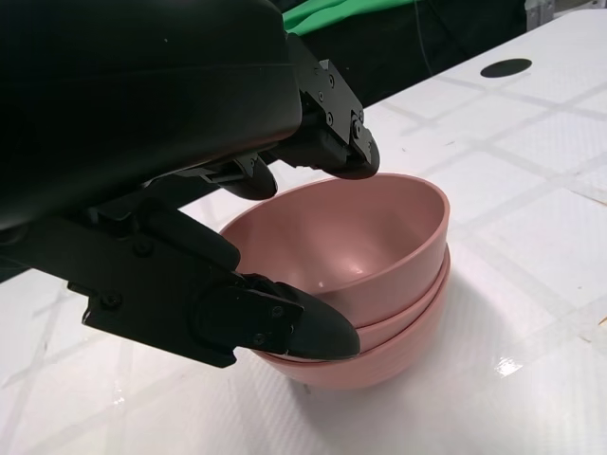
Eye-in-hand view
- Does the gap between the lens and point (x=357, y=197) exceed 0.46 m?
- No.
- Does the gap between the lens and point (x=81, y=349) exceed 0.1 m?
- Yes.
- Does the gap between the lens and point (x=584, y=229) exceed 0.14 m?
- Yes.
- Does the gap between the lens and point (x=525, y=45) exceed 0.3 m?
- Yes.
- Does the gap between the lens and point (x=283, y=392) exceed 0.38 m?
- No.
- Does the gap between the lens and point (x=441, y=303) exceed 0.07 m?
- Yes.
